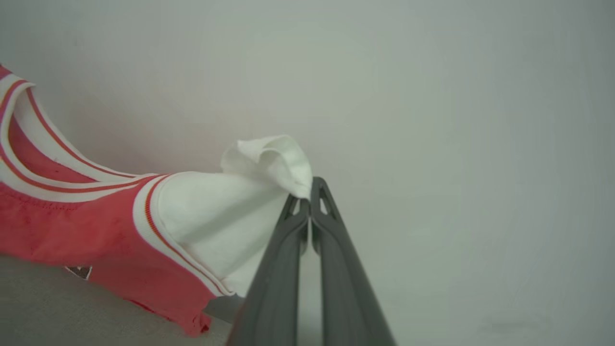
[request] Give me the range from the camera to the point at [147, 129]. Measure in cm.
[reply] 29.1 cm
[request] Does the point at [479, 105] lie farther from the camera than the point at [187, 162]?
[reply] No
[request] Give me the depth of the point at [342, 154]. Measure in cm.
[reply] 27.1 cm
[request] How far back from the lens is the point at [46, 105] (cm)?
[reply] 29.5 cm
